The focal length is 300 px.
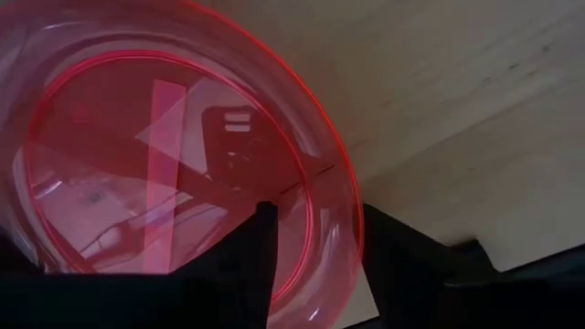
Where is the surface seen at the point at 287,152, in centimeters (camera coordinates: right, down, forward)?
(-0.3, -0.5, 10.6)

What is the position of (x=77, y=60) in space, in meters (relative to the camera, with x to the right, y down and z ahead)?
(-0.076, -0.038, 0.103)

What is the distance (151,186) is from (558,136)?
0.15 metres

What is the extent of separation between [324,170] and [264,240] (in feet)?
0.14

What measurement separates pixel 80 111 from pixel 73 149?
0.66 inches

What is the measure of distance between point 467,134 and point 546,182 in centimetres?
3.5

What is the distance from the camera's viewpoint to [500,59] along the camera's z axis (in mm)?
90

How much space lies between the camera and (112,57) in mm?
101

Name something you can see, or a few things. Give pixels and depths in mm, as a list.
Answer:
- small pink plate (174, 174): 115 mm

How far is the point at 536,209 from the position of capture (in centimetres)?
11.0

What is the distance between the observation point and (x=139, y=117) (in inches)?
4.24

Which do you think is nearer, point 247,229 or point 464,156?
point 247,229

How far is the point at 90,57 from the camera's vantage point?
10.2 centimetres

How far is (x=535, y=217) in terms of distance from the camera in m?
0.11

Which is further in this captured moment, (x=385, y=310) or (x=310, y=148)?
(x=310, y=148)

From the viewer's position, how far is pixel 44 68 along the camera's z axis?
0.10 meters

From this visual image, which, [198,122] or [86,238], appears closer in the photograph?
[198,122]

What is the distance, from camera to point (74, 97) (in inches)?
4.27
